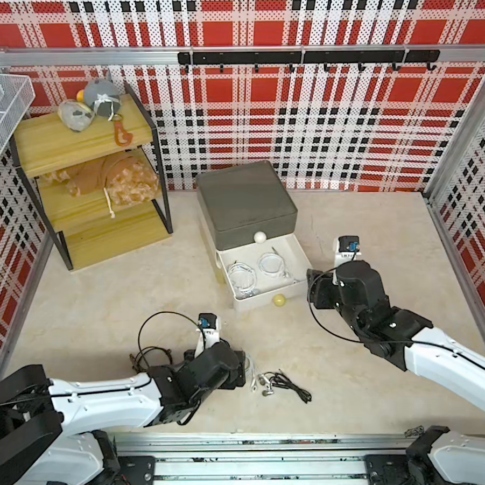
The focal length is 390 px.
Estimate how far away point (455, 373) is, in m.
0.51
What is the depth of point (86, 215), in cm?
95.6
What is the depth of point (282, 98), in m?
1.03
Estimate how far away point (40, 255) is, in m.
1.15
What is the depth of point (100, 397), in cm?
51.8
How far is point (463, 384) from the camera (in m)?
0.51
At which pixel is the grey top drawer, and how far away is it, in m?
(243, 203), 0.923 m
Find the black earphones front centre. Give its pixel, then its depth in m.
(278, 380), 0.869 m
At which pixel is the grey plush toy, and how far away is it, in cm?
(103, 95), 87.6 cm
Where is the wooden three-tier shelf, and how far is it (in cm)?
(100, 184), 92.3 cm
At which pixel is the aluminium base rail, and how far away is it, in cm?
(227, 484), 74.6 cm
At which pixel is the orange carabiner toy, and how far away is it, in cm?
(122, 138), 87.1 cm
